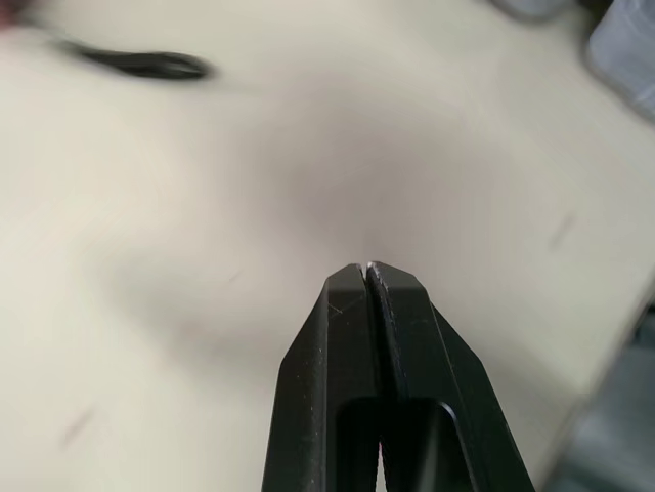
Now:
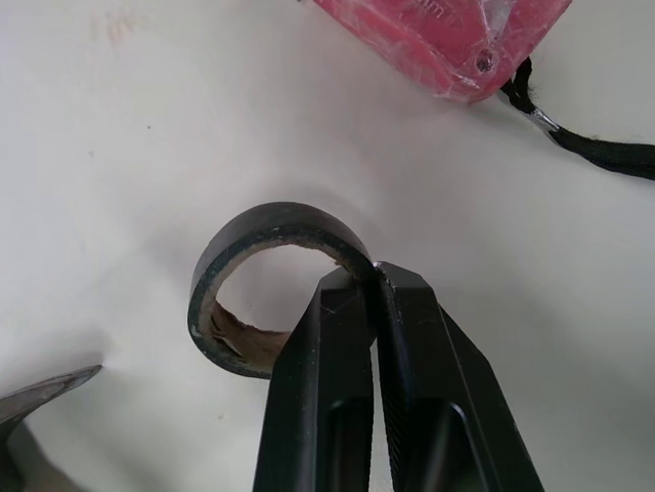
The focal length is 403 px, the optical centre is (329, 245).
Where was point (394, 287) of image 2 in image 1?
on the gripper
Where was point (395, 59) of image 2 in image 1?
out of view
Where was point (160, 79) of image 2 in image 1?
out of view
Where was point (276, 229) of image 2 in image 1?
moved
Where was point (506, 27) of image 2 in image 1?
out of view
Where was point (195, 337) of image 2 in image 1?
out of view
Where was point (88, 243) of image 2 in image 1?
out of view
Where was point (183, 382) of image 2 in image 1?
out of view
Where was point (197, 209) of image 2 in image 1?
out of view
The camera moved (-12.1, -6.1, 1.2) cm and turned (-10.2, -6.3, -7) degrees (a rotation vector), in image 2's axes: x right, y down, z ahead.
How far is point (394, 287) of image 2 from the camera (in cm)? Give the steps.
In image 1: it moves with the camera, so can't triangulate
Depth: about 8.1 cm
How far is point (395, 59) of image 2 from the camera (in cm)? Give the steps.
In image 1: out of view, so can't triangulate
Depth: about 11.0 cm
